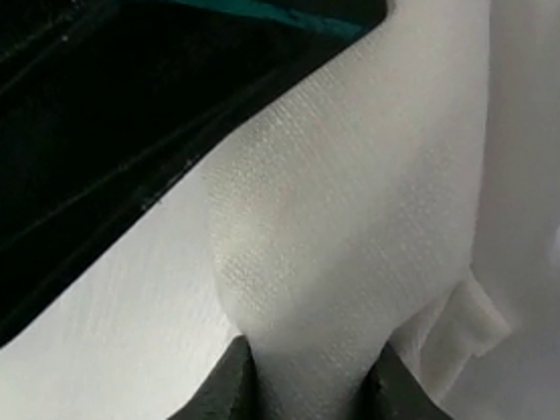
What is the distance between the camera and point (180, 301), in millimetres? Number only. 211
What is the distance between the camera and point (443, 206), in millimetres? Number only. 124
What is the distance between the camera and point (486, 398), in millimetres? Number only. 143
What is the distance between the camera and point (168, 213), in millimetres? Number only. 206
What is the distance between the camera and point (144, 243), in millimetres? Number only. 218
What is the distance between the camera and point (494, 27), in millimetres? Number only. 127
